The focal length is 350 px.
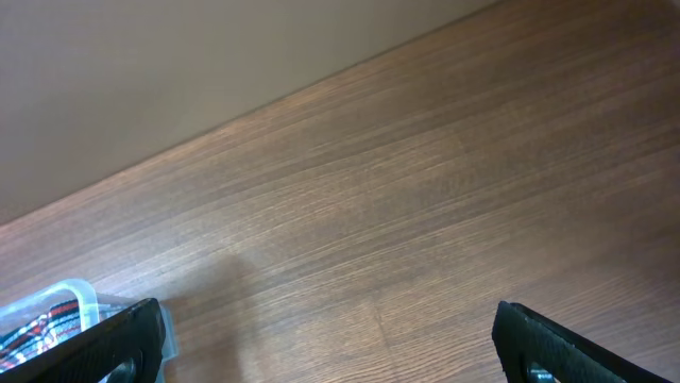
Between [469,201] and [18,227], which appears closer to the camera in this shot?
[469,201]

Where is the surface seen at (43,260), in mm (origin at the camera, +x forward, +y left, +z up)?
(465, 400, -95)

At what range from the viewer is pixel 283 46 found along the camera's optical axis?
39.8cm

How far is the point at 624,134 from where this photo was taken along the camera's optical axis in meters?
0.391

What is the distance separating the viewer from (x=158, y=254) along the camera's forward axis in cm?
43.9

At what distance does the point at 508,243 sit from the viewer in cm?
37.6

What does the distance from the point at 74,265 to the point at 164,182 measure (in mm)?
159

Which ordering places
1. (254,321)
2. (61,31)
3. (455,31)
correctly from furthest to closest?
(455,31) > (254,321) > (61,31)

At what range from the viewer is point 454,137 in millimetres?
422

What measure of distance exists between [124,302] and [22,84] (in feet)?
0.805

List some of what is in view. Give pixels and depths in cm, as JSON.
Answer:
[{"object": "beige wall", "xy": [160, 64], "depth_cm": 35.5}]

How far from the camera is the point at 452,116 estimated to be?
431 millimetres

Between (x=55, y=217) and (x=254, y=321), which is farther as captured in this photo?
(x=55, y=217)

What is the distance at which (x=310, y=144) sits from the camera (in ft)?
1.479

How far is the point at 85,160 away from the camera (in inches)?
17.39

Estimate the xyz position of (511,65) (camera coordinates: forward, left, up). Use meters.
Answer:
(0.439, -0.224, 0.160)

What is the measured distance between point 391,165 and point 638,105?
29.4 centimetres

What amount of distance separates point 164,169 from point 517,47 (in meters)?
0.502
